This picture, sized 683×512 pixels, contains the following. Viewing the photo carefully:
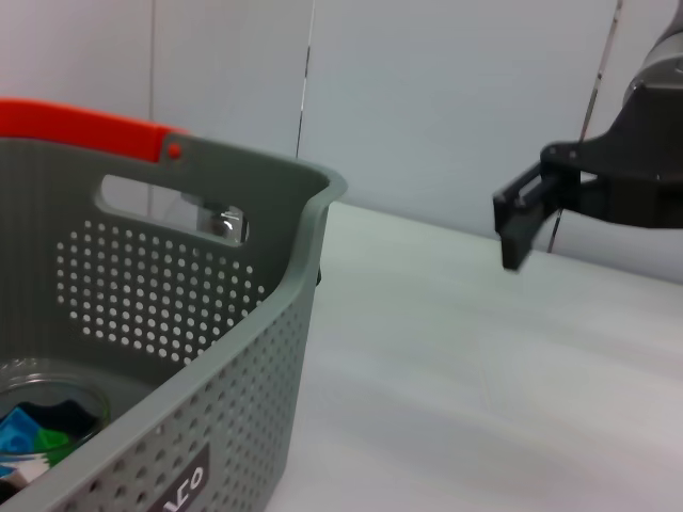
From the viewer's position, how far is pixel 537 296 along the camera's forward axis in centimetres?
71.9

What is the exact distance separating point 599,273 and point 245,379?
25.41 inches

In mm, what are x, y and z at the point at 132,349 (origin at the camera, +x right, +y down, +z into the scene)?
(-140, 62, 454)

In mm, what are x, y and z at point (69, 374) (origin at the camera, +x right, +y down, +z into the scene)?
(-188, 82, 466)

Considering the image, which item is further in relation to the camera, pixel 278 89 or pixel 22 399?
pixel 278 89

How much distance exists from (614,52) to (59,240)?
657 mm

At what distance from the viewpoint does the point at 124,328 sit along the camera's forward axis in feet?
1.482

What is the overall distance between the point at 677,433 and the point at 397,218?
18.89 inches

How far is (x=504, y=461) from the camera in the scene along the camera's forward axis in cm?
44.5

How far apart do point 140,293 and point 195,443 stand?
0.215 m

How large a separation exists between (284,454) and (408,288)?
33.9 cm

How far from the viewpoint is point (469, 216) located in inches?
35.28

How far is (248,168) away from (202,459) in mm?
185

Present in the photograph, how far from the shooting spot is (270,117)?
0.960 m

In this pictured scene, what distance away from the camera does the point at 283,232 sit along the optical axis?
1.265 feet

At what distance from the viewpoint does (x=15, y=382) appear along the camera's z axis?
45.2cm

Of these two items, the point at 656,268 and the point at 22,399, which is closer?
the point at 22,399

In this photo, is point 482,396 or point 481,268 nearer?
point 482,396

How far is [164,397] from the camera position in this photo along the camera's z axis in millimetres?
209

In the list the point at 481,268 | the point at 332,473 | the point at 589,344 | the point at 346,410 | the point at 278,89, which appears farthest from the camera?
the point at 278,89

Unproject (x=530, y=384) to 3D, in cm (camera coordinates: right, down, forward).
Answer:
(16.3, 10.3, 54.3)

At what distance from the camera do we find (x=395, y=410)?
483mm

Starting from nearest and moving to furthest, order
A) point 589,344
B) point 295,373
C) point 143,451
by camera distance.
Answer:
point 143,451, point 295,373, point 589,344
